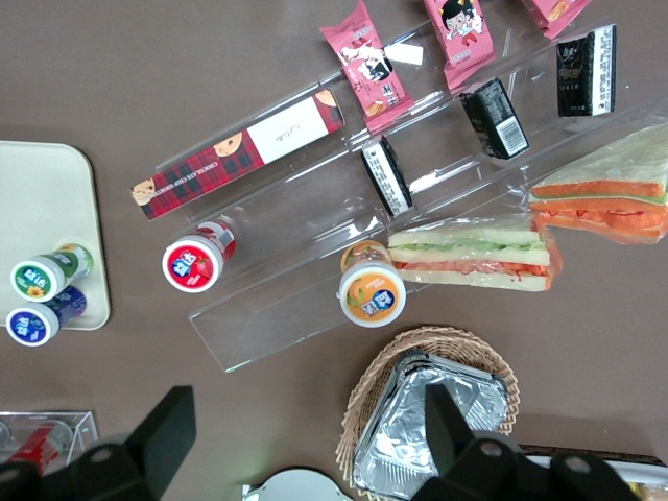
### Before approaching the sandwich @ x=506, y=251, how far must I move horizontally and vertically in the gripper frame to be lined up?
13.8 cm right; 3.3 cm up.

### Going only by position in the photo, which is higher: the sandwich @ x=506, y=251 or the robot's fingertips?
The sandwich @ x=506, y=251.

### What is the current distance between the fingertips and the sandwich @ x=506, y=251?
21.5 cm.

